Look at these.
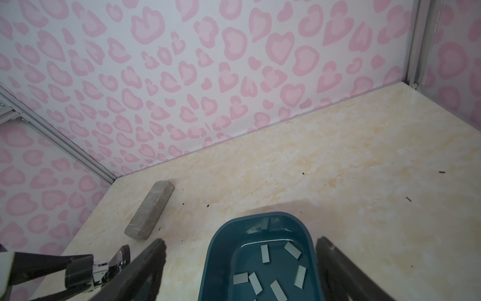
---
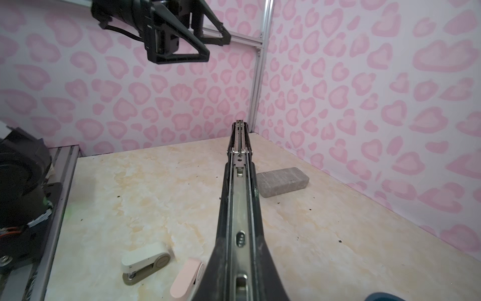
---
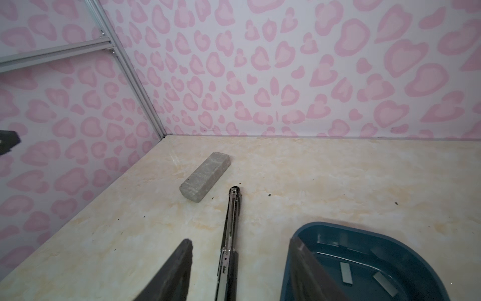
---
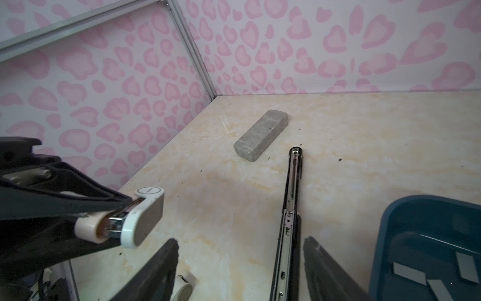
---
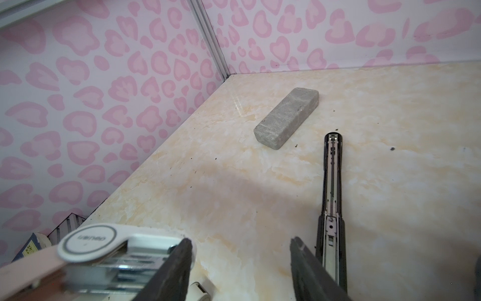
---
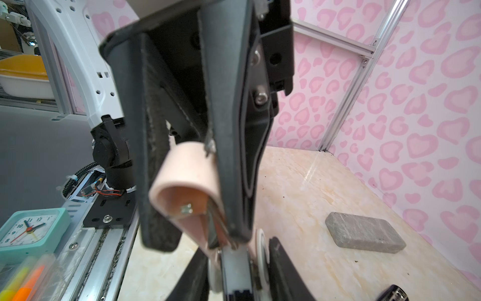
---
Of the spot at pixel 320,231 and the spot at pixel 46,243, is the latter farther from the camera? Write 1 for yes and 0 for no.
0

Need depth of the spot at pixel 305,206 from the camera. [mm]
452

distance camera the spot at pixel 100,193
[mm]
321

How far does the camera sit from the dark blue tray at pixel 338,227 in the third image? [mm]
254

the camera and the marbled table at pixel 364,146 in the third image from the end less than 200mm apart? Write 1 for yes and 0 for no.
0

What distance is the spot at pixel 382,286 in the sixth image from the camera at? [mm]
322

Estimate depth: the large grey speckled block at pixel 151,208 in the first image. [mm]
467

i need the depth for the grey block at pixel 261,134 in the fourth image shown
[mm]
427

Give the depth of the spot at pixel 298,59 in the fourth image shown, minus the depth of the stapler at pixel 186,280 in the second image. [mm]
295

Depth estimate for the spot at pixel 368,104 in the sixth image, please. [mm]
665

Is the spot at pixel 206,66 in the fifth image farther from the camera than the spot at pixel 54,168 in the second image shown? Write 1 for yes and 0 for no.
1

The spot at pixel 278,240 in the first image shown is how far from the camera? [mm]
295

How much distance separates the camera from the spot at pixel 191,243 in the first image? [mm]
379

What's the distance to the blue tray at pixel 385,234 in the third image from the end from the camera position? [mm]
180

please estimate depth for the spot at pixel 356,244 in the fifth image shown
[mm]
211

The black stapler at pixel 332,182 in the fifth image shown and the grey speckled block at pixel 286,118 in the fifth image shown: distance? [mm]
158

